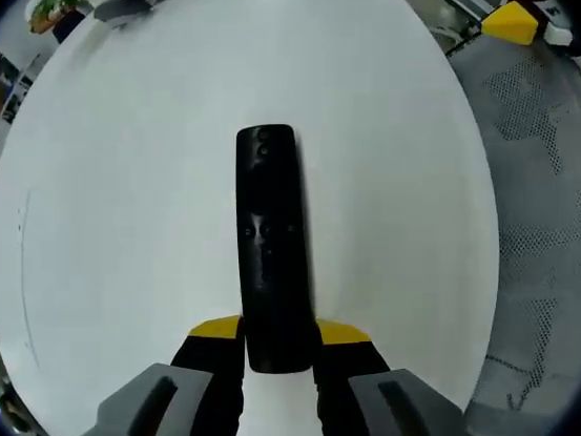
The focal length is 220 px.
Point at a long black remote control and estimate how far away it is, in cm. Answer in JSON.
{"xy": [278, 320], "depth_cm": 10.3}
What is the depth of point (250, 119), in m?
0.16
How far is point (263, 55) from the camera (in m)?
0.17
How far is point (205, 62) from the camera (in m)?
0.17
